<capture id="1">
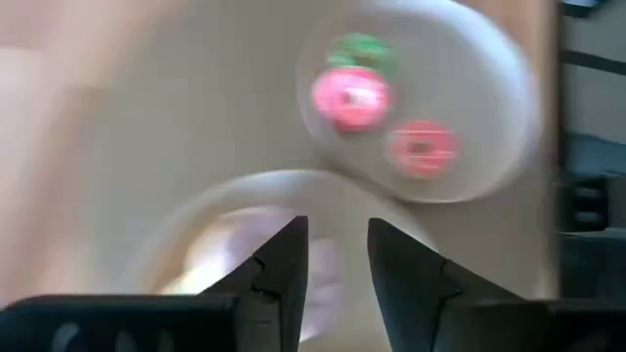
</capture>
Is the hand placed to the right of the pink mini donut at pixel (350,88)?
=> nope
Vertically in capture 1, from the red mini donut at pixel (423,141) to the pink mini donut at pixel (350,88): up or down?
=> up
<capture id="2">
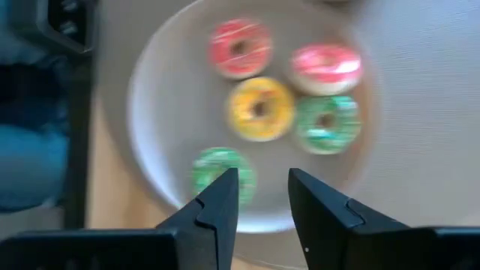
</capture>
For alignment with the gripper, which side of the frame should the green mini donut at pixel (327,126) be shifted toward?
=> left
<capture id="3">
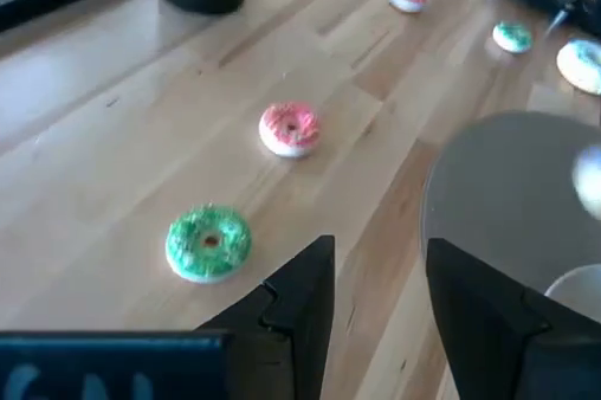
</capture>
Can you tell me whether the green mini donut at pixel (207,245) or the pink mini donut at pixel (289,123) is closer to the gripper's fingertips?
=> the green mini donut
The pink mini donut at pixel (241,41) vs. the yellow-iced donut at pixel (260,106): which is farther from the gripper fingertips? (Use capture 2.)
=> the pink mini donut
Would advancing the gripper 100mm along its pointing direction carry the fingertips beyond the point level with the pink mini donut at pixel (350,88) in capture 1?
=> nope
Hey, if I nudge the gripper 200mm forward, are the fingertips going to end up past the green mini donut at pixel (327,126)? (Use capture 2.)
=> yep
